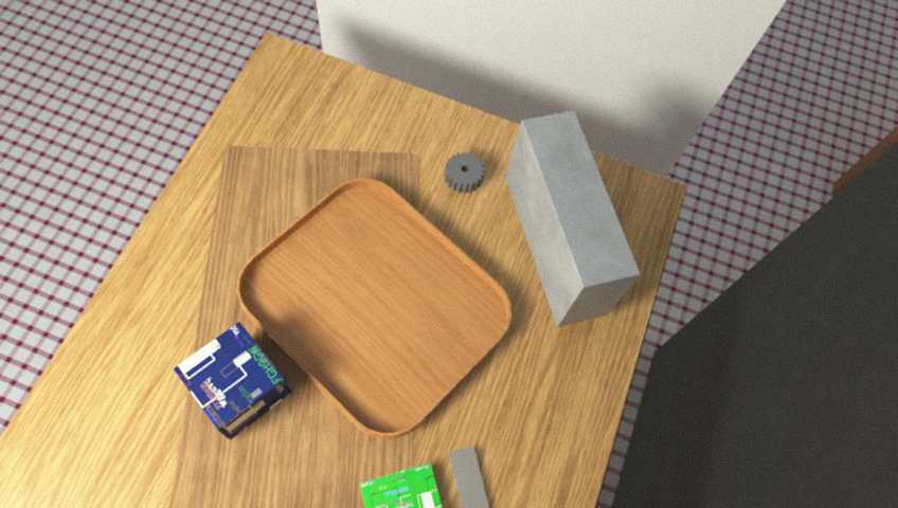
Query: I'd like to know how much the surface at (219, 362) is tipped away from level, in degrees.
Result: 0
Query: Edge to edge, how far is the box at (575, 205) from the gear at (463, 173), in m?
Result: 0.032
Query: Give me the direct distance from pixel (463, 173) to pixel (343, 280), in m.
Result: 0.222
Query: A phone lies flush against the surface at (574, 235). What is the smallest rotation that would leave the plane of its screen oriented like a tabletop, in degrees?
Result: 0
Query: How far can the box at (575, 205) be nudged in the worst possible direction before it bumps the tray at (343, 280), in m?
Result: 0.055
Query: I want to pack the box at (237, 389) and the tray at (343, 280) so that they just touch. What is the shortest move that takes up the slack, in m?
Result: 0.017
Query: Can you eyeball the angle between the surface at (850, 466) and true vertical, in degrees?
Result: 0
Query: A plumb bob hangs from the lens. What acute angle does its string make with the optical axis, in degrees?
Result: 25
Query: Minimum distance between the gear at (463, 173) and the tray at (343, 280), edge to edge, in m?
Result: 0.067
